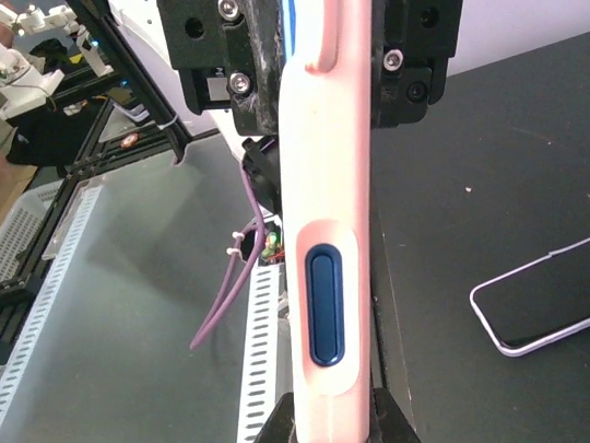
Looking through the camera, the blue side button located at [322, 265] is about 69 millimetres away.
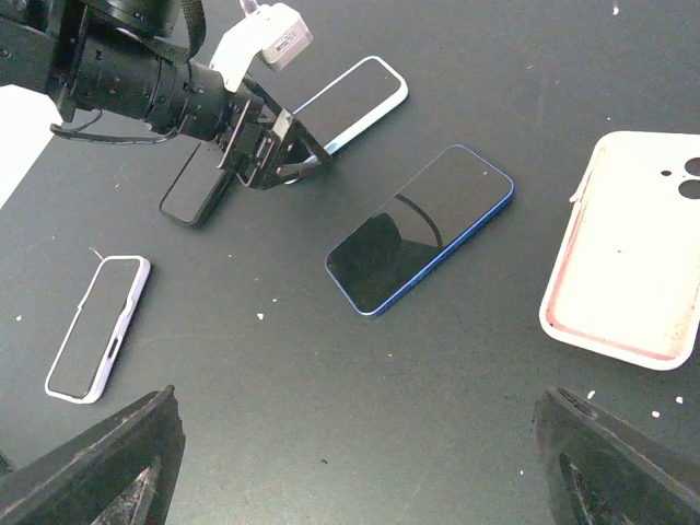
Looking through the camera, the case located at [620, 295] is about 250 millimetres away.
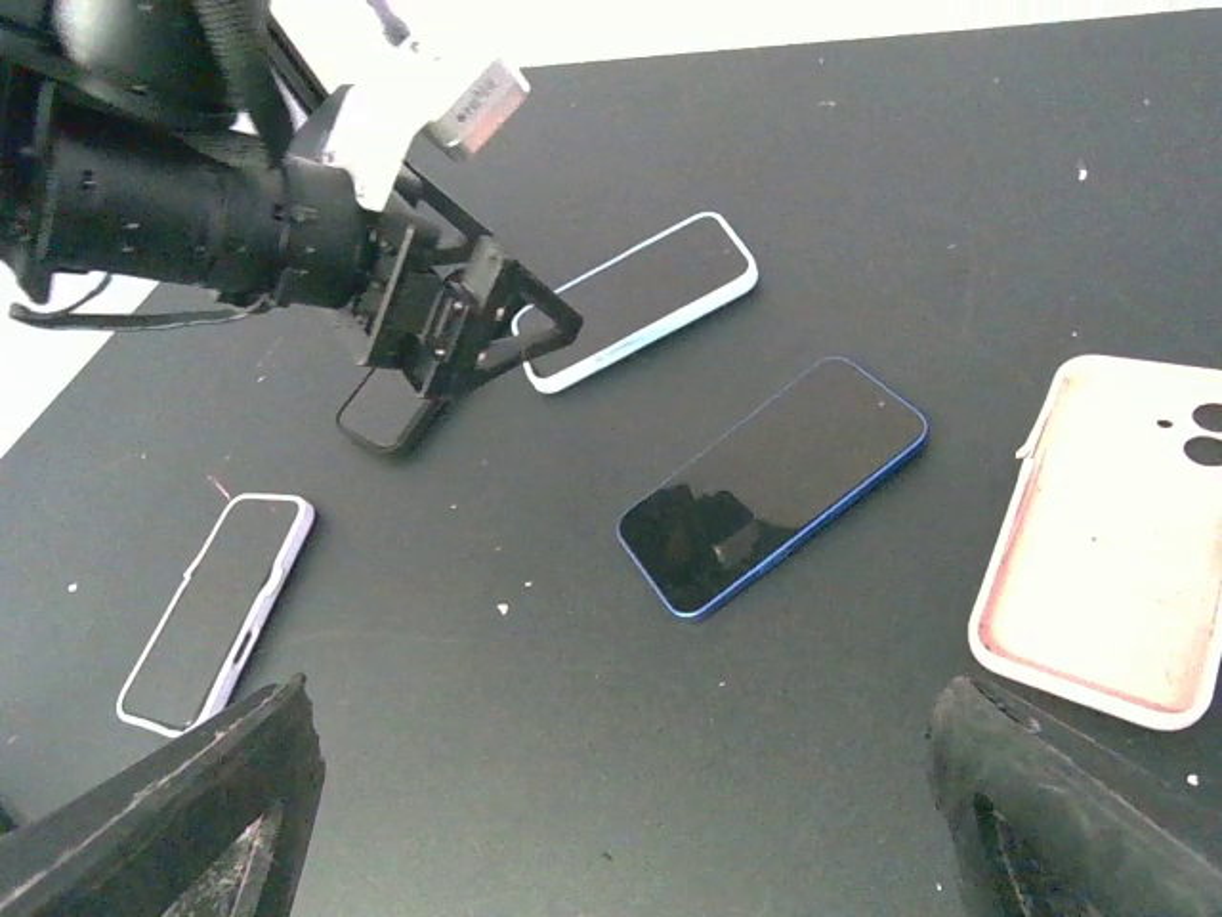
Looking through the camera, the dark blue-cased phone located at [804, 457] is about 360 millimetres away.
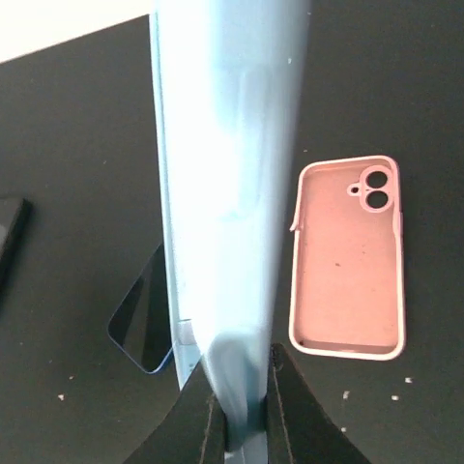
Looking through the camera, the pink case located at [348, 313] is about 263 millimetres away.
